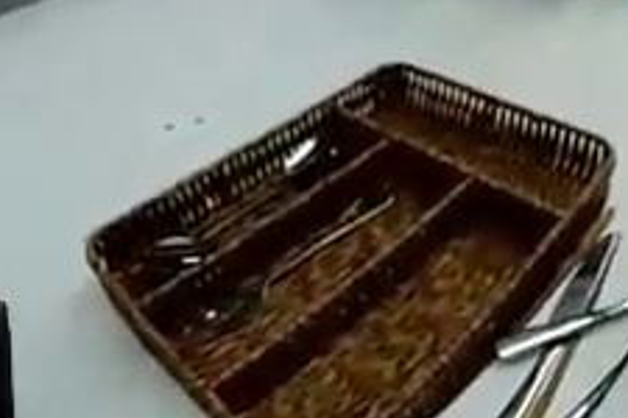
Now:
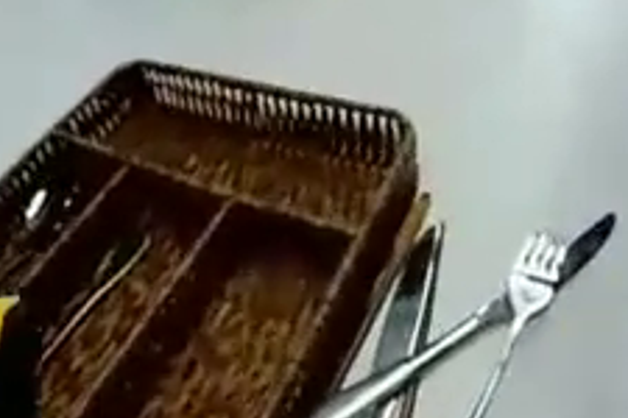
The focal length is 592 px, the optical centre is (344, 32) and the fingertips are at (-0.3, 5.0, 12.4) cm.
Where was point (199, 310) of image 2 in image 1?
[425, 256]
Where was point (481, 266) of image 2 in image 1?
out of view
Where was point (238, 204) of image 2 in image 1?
[477, 181]
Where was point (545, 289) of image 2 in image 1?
out of view
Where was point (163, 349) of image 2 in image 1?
[394, 276]
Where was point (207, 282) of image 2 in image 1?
[439, 235]
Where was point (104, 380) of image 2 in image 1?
[343, 289]
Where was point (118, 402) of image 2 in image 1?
[349, 307]
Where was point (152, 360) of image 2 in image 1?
[383, 282]
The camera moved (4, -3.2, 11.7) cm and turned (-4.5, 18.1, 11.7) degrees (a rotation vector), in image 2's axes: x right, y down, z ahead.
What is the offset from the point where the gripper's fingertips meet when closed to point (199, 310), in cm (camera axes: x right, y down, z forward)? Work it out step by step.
Match in image 1: (425, 256)
Lens distortion: too large to triangulate
Depth by eye ≈ 30.4 cm
Right of the camera ≈ -8.3 cm
Down from the camera ≈ 15.9 cm
From the fingertips = (right, down, depth) − fingertips = (-8.3, 15.9, 30.4) − (-0.3, 5.0, 12.4) = (-8.0, 10.9, 18.0) cm
Is that point where the fingertips would close? no
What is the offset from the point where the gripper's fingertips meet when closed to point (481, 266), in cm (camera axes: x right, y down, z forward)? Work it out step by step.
Match in image 1: out of view, so can't triangulate
Depth by eye ≈ 32.6 cm
Right of the camera ≈ 8.2 cm
Down from the camera ≈ 13.9 cm
From the fingertips = (right, down, depth) − fingertips = (8.2, 13.9, 32.6) − (-0.3, 5.0, 12.4) = (8.5, 8.9, 20.2) cm
Is that point where the fingertips would close? no
